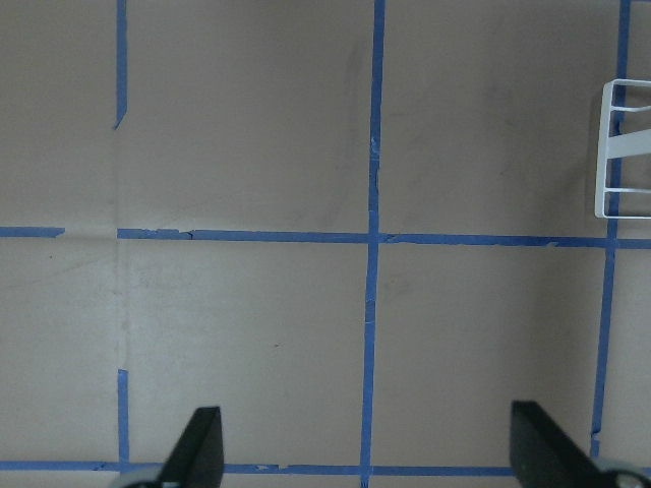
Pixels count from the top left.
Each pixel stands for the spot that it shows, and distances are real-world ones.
The distance from the spot at pixel (603, 444) to the spot at pixel (134, 418) is 48.1 centimetres.
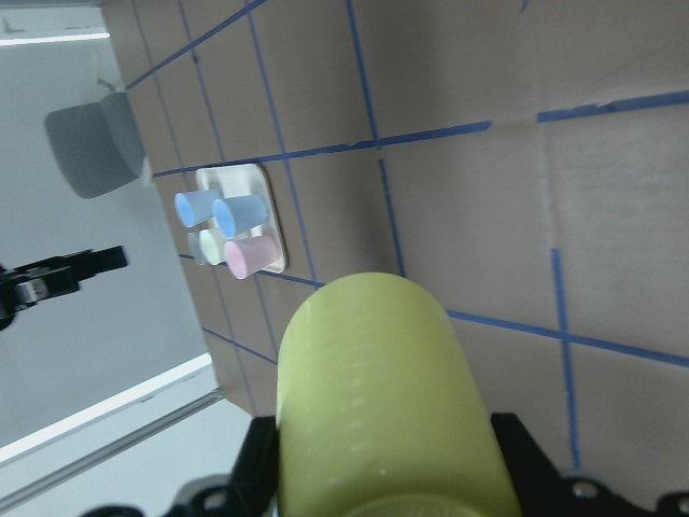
The distance from the spot at pixel (297, 376) to the spot at pixel (345, 498) is 4.9 centimetres.
